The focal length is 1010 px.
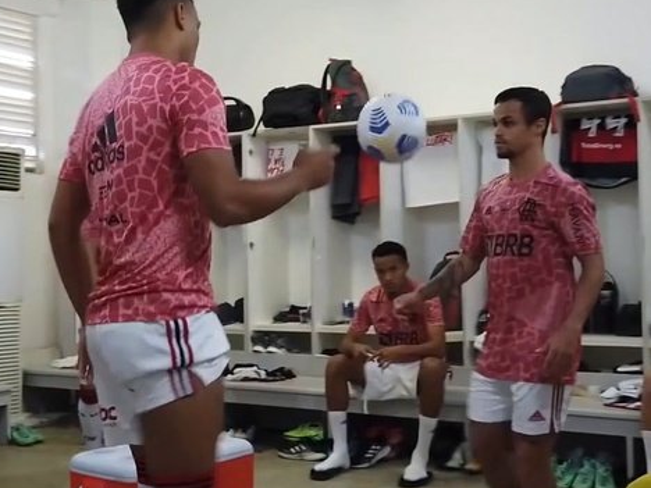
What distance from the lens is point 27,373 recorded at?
673 centimetres

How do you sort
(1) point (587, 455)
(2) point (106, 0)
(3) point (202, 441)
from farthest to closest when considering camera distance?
(2) point (106, 0)
(1) point (587, 455)
(3) point (202, 441)

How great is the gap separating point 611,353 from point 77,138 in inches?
165

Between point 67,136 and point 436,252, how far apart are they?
287 cm

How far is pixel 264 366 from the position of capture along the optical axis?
626cm

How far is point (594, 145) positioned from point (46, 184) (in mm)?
3874

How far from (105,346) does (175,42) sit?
61 centimetres

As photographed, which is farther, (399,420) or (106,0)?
(106,0)

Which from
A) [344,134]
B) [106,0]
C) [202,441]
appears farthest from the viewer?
[106,0]

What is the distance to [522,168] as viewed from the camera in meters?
3.27

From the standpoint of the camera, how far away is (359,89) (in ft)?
20.2

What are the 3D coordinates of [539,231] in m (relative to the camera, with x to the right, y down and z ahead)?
(0.66, -0.04, 3.18)

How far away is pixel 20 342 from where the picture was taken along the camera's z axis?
675 cm

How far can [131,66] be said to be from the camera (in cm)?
192

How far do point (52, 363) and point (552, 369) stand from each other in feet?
15.4

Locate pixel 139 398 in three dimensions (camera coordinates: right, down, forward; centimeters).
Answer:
(-33, 27, 179)

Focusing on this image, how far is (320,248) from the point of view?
6.16 m

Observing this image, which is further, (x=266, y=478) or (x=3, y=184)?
(x=3, y=184)

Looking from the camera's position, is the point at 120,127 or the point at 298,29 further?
the point at 298,29

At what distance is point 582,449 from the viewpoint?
5210 mm

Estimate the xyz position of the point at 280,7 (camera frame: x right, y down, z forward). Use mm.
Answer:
(-306, -1593, 6796)

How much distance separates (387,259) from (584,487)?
1.47 metres

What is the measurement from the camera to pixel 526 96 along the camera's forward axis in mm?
3220
